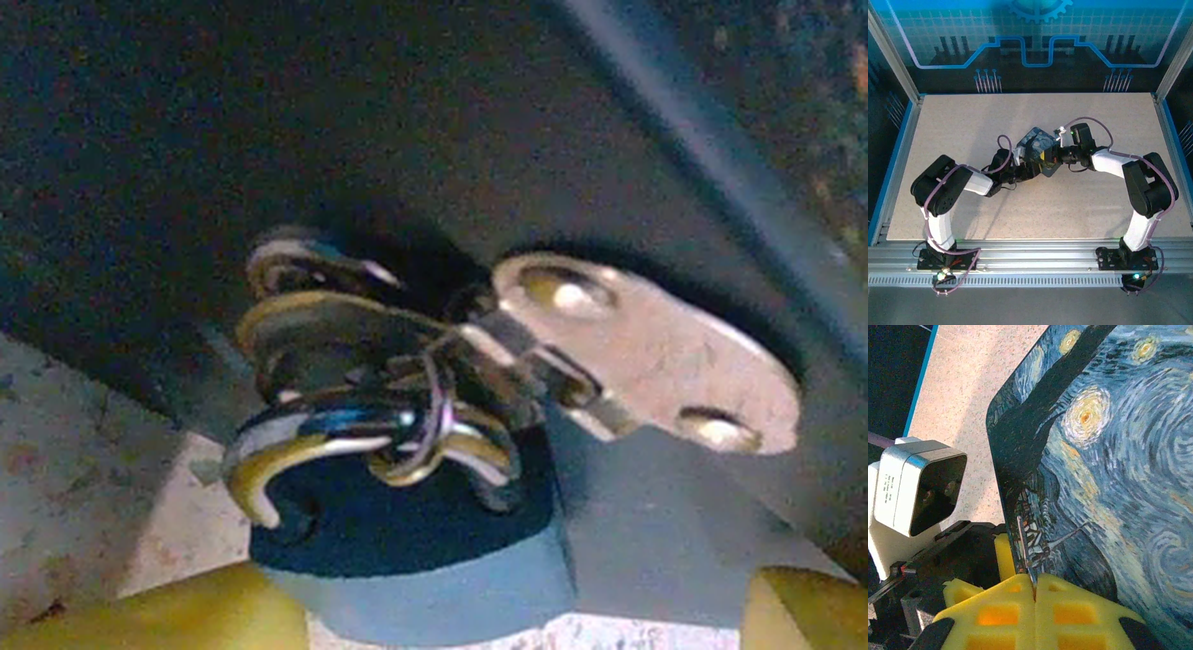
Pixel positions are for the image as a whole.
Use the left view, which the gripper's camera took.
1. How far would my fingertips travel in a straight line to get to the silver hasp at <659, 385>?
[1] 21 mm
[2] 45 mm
[2]
